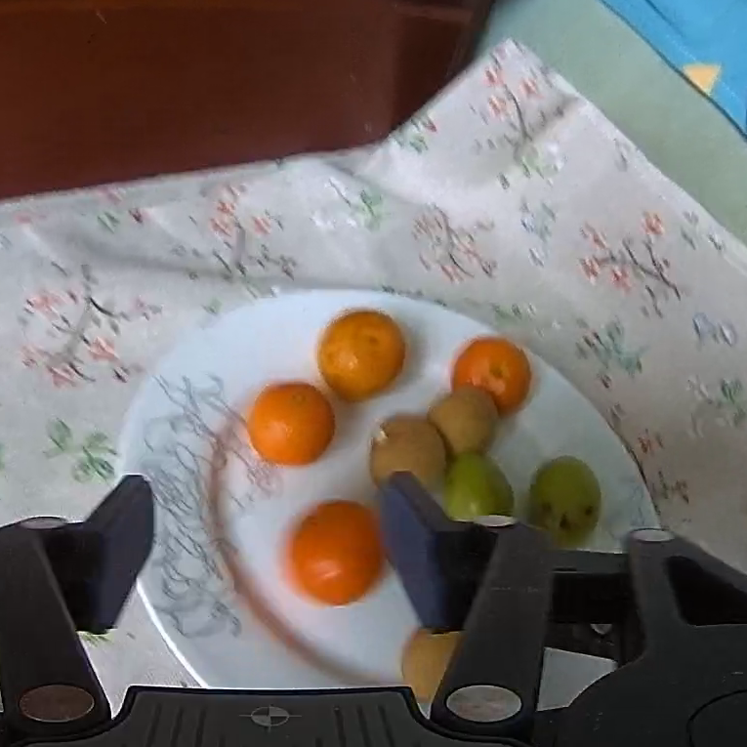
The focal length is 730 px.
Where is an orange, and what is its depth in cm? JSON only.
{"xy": [359, 348], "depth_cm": 26.5}
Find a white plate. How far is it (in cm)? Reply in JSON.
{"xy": [219, 599], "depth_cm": 20.1}
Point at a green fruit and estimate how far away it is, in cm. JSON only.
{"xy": [565, 493], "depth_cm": 23.8}
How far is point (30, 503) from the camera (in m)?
0.220
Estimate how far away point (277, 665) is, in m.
0.190
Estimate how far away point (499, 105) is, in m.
0.347
